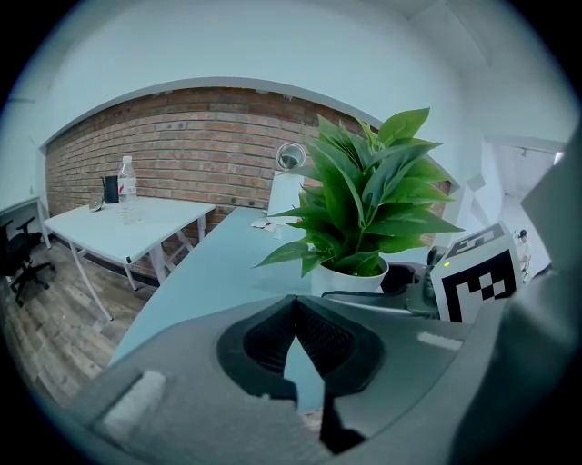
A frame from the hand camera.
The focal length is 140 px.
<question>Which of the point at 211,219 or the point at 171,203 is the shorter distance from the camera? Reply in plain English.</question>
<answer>The point at 171,203 is the nearer one.</answer>
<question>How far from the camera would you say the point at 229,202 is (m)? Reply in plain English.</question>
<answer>Roughly 0.73 meters.</answer>
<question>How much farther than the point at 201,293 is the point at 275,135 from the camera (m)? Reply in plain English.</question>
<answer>Approximately 0.47 meters.</answer>
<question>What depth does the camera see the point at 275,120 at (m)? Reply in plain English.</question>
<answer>The camera is 0.61 meters from the point at 275,120.</answer>
